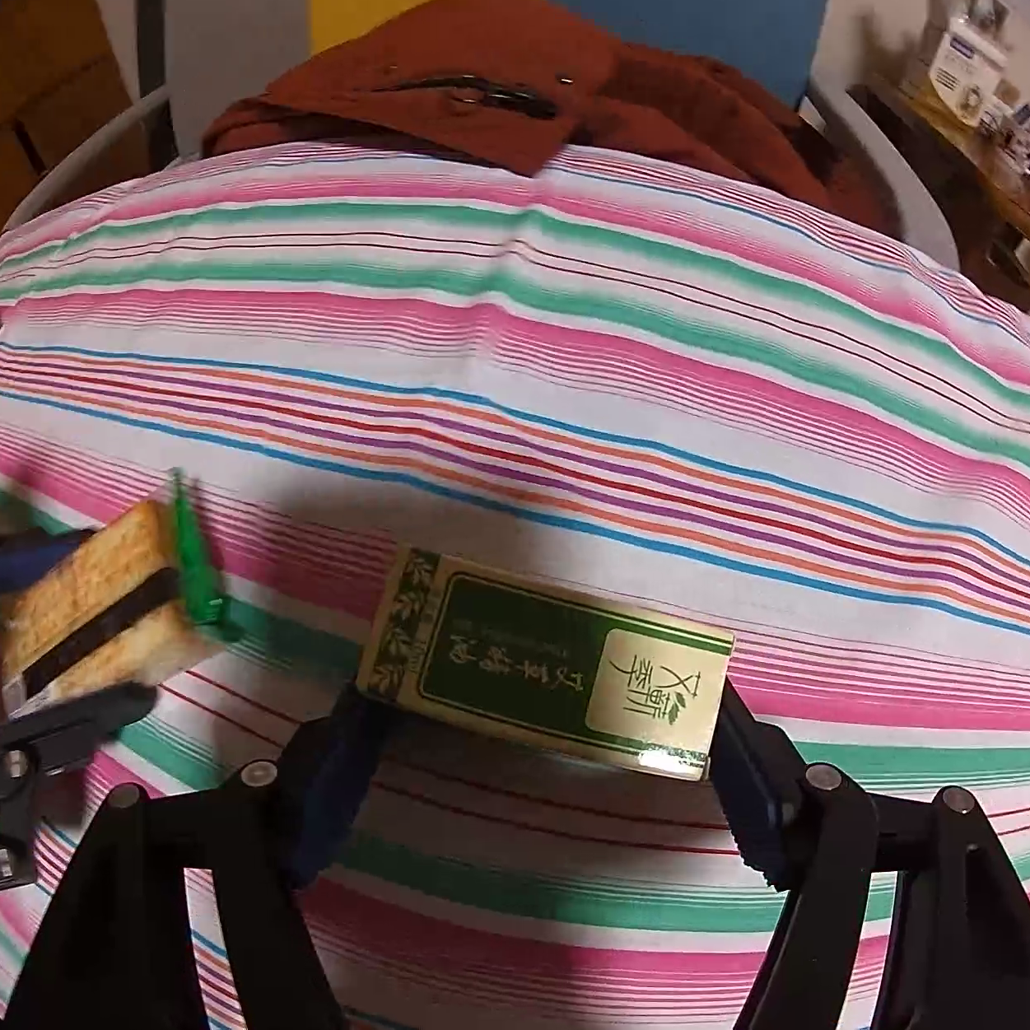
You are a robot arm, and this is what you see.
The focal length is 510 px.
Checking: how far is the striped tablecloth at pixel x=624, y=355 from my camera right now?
16.9 cm.
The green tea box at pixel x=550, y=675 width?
Maybe 3.0 cm.
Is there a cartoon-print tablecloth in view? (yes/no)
no
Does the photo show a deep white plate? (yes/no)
no
